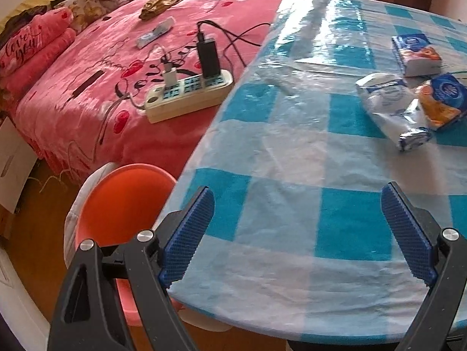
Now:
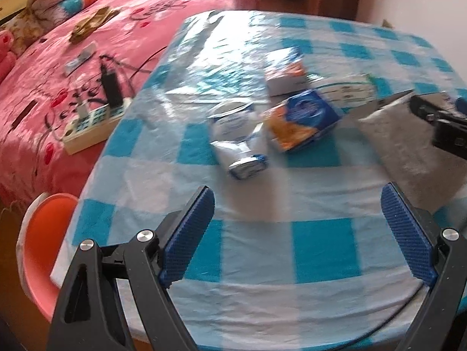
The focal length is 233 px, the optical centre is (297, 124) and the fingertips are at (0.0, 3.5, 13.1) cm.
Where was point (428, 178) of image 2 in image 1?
out of view
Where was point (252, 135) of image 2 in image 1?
[411, 109]
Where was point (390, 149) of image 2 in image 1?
out of view
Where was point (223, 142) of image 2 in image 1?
[383, 113]
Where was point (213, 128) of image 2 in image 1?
[370, 99]
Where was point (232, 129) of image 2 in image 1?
[391, 101]
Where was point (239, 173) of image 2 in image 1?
[406, 144]
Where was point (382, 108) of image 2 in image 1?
out of view
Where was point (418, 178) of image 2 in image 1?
out of view
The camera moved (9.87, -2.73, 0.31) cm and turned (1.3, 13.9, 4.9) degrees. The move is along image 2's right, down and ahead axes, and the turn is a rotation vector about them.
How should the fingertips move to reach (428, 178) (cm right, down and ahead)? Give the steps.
Match in image 1: out of view, so can't triangulate
Depth ≈ 20.4 cm
Right of the camera ≈ 13.2 cm
Down from the camera ≈ 5.5 cm
Offset = (right, down, depth) − fingertips = (13.2, 5.5, 20.4) − (0.0, 3.5, 13.1) = (13.2, 2.0, 7.3) cm
Would closing now pinch that exact spot? no
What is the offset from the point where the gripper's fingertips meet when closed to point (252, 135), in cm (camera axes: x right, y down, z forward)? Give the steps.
Match in image 1: (411, 109)
Lens distortion: too large to triangulate
Depth ≈ 21.7 cm
Right of the camera = (x − centre x) × depth / focal length = (252 − 297) × 21.7 / 233 = -4.2 cm
Down from the camera = (y − centre y) × depth / focal length = (135 − 124) × 21.7 / 233 = 1.0 cm
Offset = (right, down, depth) − fingertips = (-4.2, 1.0, 21.7) − (0.0, 3.5, 13.1) = (-4.2, -2.5, 8.6) cm
Would closing now pinch that exact spot? no
